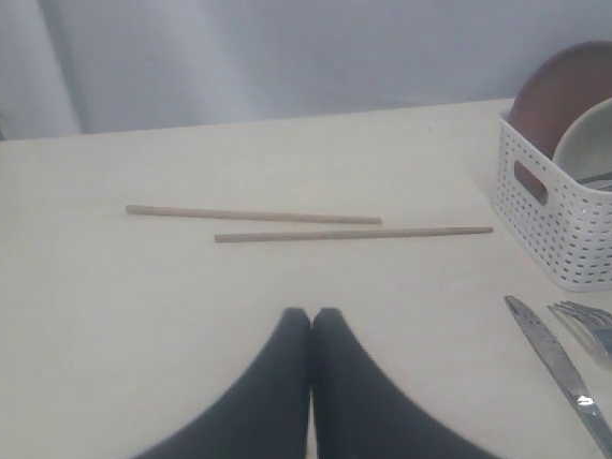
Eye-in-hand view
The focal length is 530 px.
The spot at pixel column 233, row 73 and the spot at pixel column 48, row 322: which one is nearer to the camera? Of the spot at pixel column 233, row 73 and the spot at pixel column 48, row 322, the one in front from the camera's view is the spot at pixel column 48, row 322.
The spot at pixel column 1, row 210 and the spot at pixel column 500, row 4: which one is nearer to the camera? Of the spot at pixel column 1, row 210 and the spot at pixel column 500, row 4, the one in front from the camera's view is the spot at pixel column 1, row 210.
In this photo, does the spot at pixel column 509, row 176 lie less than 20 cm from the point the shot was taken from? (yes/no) no
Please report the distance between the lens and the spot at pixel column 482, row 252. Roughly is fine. From the viewpoint of this photo, the spot at pixel column 482, row 252 is 43 cm away.
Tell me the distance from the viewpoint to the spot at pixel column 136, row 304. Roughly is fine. Measured from the camera, the spot at pixel column 136, row 304 is 41 cm away.
